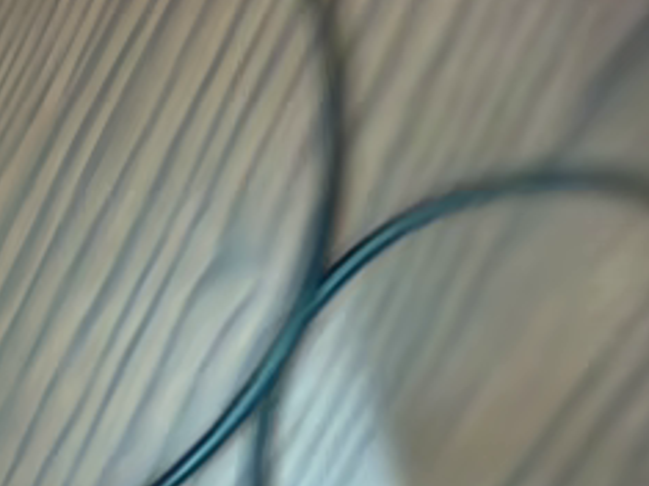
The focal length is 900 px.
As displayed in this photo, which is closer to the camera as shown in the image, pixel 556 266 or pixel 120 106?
pixel 556 266

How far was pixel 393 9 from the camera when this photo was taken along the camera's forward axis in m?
0.220

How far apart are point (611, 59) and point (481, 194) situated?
40 mm

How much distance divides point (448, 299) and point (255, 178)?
0.055 m

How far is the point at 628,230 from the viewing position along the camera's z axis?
0.207 m

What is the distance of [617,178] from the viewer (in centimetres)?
20.8

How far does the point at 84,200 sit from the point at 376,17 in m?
0.086

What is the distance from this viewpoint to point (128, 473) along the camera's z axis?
0.724 ft

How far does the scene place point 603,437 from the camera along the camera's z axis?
0.203 metres

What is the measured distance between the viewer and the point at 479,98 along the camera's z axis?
0.215 metres

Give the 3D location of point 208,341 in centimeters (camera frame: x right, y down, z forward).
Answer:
(-2.9, 2.5, 22.0)

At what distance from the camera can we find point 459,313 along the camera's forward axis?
0.692ft

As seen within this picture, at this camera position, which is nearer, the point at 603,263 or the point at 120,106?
the point at 603,263

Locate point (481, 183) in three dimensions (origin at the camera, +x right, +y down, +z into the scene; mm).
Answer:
(35, -13, 213)

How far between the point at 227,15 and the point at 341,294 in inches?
2.95

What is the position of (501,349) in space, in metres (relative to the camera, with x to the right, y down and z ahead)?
(0.040, 0.025, 0.209)

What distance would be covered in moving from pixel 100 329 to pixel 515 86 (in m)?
0.116

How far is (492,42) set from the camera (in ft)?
0.706

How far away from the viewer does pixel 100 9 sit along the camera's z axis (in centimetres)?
23.3

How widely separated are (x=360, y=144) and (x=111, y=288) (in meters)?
0.072
